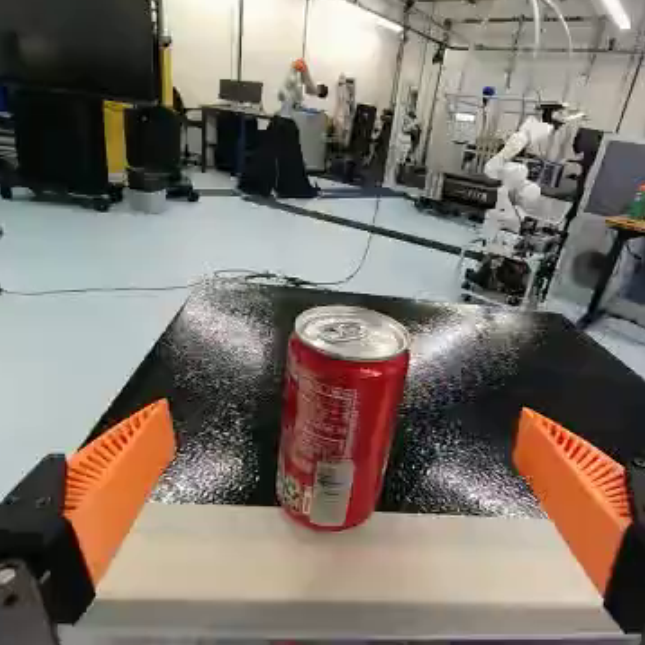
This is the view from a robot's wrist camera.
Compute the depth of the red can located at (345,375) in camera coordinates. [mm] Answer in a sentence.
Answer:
Seen from the camera, the red can located at (345,375) lies at a depth of 229 mm.
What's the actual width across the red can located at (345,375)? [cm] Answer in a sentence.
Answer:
The red can located at (345,375) has a width of 6.3 cm.
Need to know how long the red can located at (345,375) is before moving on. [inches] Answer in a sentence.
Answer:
The maximum extent of the red can located at (345,375) is roughly 5.3 in.
